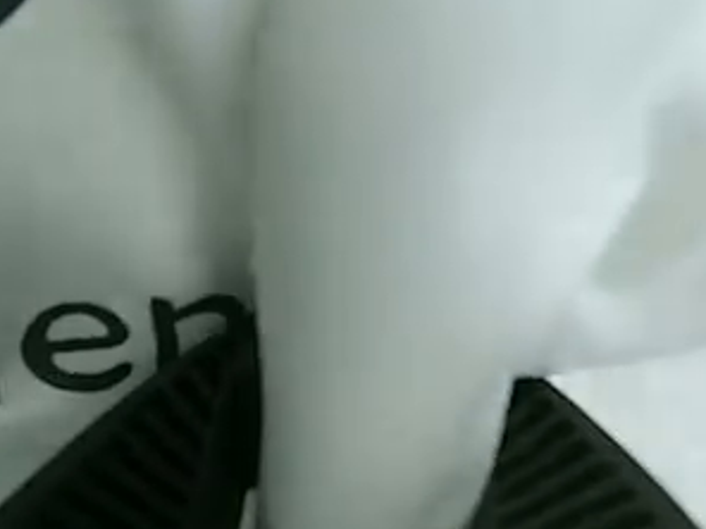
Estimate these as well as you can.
Relative to the camera, the point at <666, 151> sits at a depth of 12.2 cm.
Between the point at <141, 330> and the point at <683, 3>, the greater distance from the camera belongs to the point at <141, 330>.
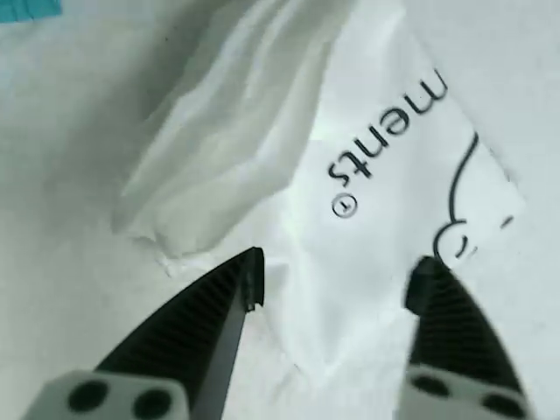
Relative to the camera, the point at <191, 118> sits at a depth of 19.1 cm.
Between the point at <157, 335> and the point at <92, 65>, the greater distance from the camera belongs to the point at <92, 65>.
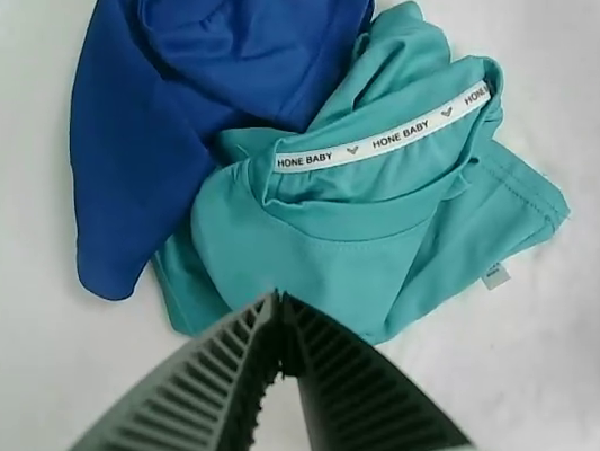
Relative to the camera, the point at <175, 112> sits at a depth of 26.8 cm.
Between the point at <334, 183> and the point at <191, 311>, the greater distance from the camera belongs to the point at <191, 311>.
